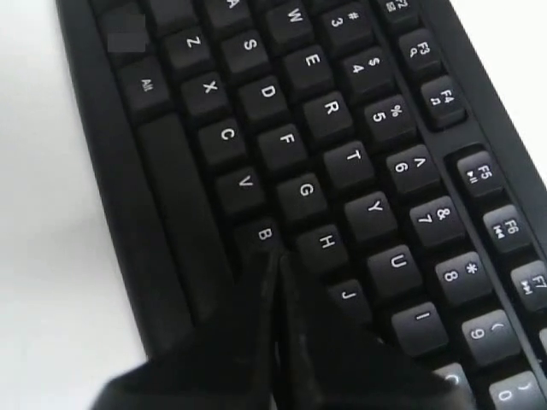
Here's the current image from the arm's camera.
How far to the side of the end effector does the keyboard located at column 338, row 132 lie? Measure in inches. Answer in JSON. Positive means right. Answer: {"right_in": 0.9}
on the wrist cam picture how far up or down is the keyboard from where the fingers aim
Measure in inches. Answer in JSON. Count down as positive. Answer: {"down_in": -1.6}
Given the gripper's current pointing direction, how far ahead of the fingertips is the keyboard? Measure in inches. Answer in JSON. Answer: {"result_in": 1.7}
